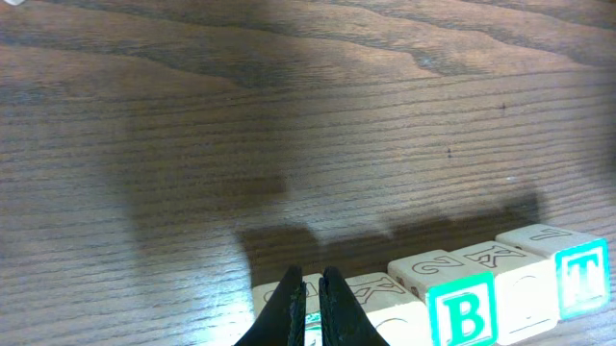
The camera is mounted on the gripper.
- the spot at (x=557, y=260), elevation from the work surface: 3.0 cm
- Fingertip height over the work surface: 3.6 cm
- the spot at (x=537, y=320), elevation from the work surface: 3.0 cm
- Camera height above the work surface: 12.6 cm
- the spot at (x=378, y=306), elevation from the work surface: 2.7 cm
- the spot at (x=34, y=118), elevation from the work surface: 0.0 cm
